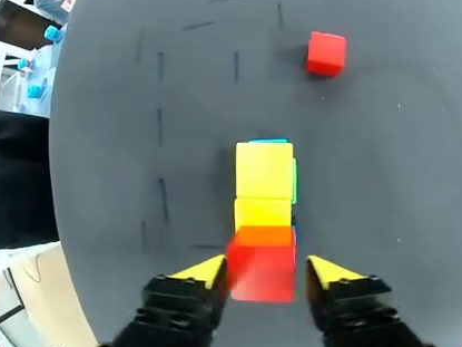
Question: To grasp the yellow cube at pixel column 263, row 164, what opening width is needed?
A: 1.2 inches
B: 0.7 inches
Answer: A

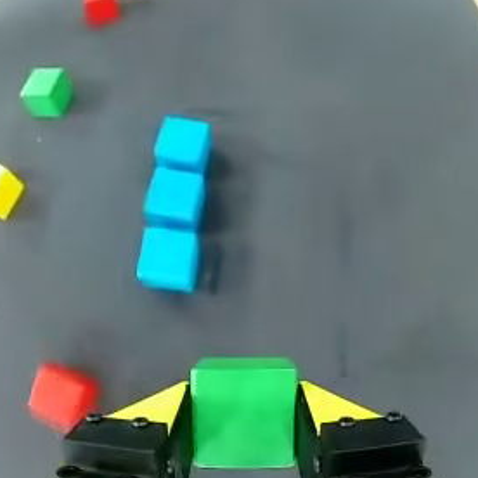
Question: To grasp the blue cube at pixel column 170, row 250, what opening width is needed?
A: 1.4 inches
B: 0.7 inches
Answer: A

